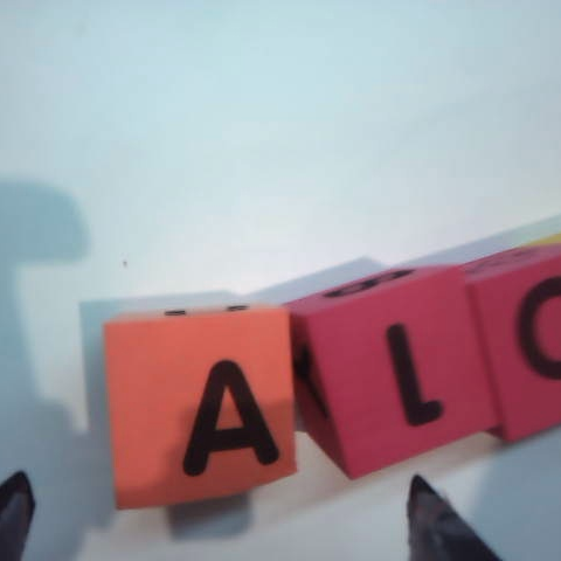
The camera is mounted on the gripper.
Q: Moving the red block at (390, 379) which way, left or right, would make it less off-centre in the picture?
A: left
Q: Imagine showing someone this image flipped left-to-right; which object would they see farther left, the red block at (390, 379) or the orange block at (201, 379)?
A: the red block
